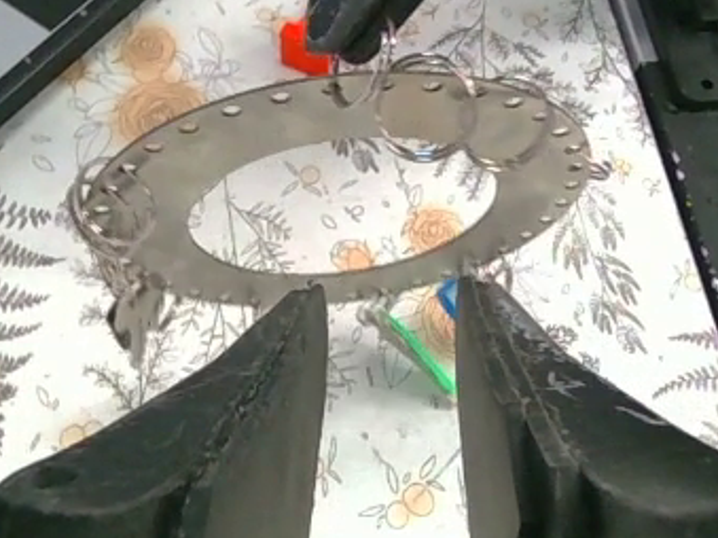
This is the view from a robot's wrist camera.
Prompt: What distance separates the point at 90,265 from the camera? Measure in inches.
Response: 15.5 in.

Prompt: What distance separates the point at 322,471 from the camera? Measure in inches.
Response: 14.2 in.

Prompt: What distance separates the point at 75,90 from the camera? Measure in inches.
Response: 17.1 in.

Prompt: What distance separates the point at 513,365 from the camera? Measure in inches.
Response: 4.1 in.

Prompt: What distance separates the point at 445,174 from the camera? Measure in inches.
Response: 16.6 in.

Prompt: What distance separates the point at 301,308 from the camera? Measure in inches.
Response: 5.0 in.

